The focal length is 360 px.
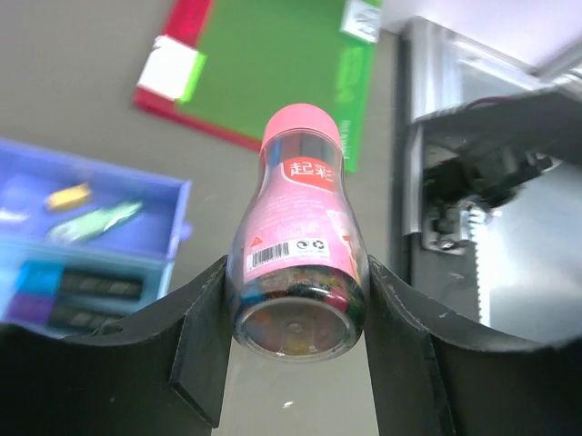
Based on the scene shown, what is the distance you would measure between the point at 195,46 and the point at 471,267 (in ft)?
1.578

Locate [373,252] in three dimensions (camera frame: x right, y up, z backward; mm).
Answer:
(102, -45, -470)

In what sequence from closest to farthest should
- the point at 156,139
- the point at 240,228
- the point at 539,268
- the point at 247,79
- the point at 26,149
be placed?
the point at 240,228 < the point at 26,149 < the point at 156,139 < the point at 247,79 < the point at 539,268

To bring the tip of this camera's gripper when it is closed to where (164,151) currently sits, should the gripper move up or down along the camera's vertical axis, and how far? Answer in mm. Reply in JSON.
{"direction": "up", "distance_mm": 96}

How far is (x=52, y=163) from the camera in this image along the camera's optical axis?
313mm

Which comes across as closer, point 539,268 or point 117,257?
point 117,257

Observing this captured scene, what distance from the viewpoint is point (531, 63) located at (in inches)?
27.17

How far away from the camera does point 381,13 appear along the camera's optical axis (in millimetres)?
605

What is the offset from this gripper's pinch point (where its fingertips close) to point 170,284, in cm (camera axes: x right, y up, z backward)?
(-13.2, -5.0, -22.3)

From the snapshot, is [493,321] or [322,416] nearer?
[322,416]

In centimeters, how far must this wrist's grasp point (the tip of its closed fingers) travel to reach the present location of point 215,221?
27.3

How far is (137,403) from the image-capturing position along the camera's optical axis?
6.2 cm

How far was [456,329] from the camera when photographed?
0.074m

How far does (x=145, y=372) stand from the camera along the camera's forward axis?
6.2 cm

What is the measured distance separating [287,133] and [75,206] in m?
0.284

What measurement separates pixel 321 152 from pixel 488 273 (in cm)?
48.5

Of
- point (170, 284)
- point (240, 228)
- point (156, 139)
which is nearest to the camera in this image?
point (240, 228)

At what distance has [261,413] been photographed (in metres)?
0.372

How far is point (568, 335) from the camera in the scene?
556mm

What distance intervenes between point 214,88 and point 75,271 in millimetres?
257

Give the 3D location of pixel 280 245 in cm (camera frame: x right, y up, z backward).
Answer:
(-0.4, -0.8, -10.5)

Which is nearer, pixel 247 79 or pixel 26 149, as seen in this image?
pixel 26 149

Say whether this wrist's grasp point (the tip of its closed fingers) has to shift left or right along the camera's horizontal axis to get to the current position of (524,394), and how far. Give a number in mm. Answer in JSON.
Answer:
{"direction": "right", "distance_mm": 28}

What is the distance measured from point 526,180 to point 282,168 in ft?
1.195

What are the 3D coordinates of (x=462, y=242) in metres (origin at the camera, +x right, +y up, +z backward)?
(0.243, -0.034, -0.516)

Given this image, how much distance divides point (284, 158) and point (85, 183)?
28.2 centimetres

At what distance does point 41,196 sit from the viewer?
34.5 cm
